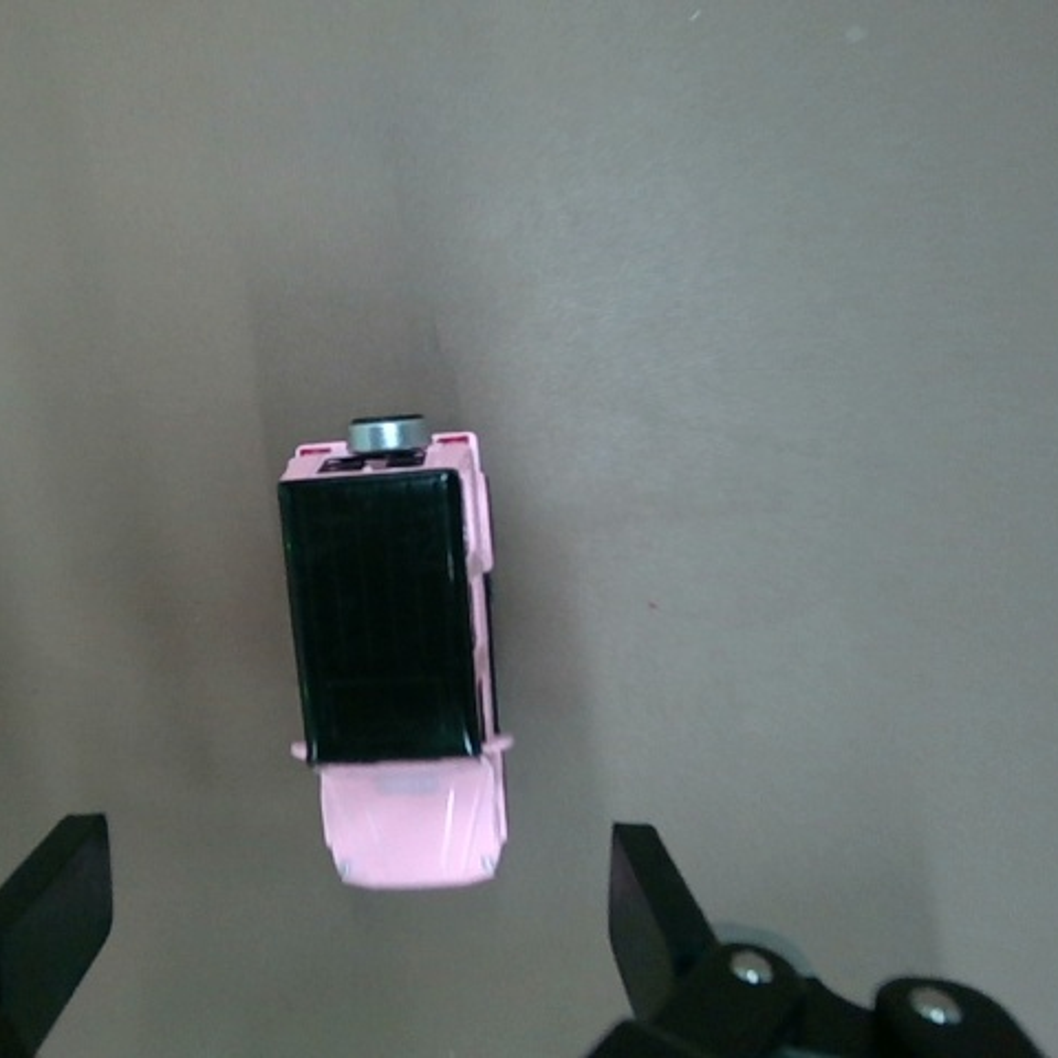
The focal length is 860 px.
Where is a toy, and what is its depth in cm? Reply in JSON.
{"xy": [386, 530], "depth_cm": 18.3}
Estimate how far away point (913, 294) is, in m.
0.232
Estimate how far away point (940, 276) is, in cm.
23.1
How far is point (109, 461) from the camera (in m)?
0.251
